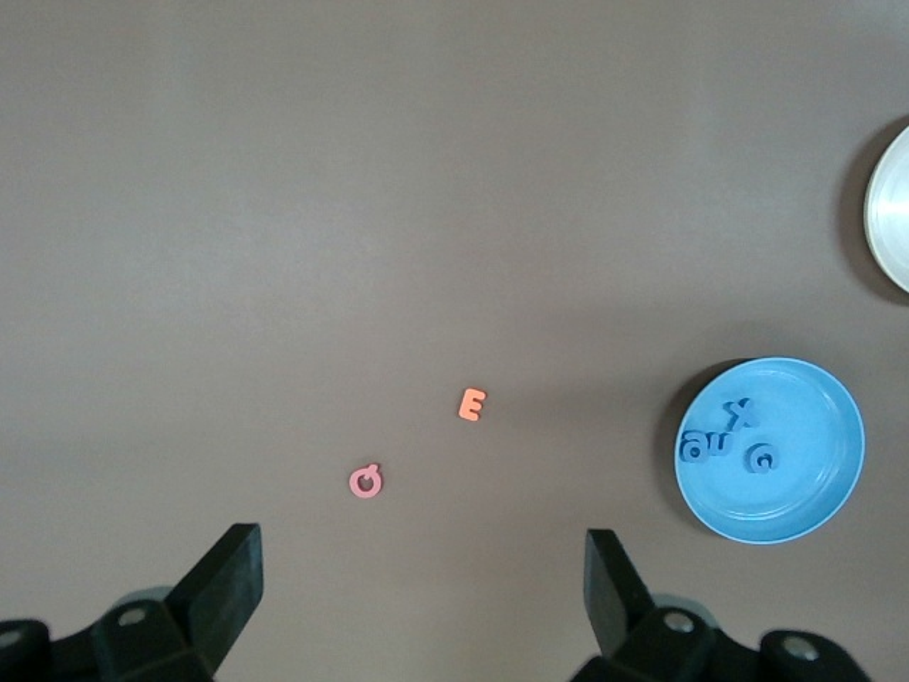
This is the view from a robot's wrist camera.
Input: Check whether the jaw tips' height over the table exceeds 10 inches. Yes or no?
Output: yes
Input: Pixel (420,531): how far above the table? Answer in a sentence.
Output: It's 0.0 inches up.
